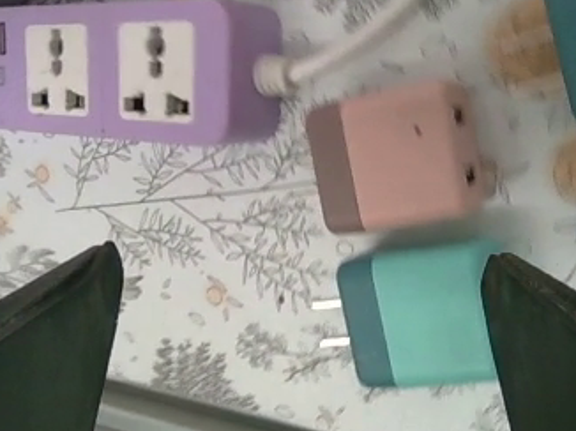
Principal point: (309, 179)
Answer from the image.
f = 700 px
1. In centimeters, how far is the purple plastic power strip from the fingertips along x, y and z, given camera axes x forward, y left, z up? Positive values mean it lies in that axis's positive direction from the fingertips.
(9.8, 6.9, 5.7)
